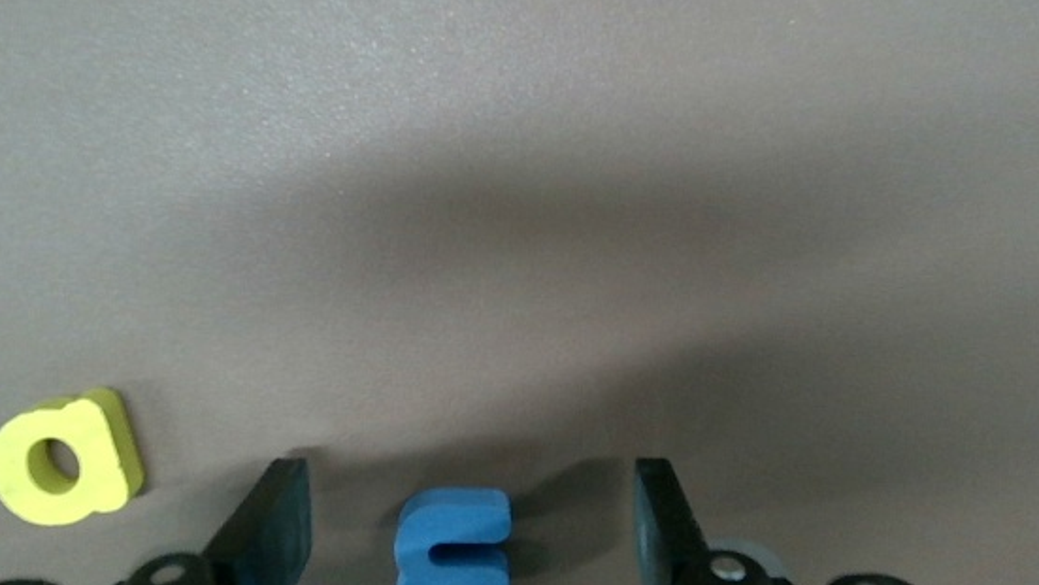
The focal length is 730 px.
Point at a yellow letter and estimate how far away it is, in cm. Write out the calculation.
Position in the image: (89, 421)
Opposite edges: (46, 403), (80, 519)
Size in the image = sqrt((80 - 46)^2 + (519 - 403)^2) = 121 px
True size: about 2.5 cm
Depth = focal length * true size / size in the image = 730 * 2.5 / 121 = 15.1 cm
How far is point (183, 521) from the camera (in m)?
0.157
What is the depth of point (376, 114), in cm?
15.1
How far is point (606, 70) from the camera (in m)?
0.152
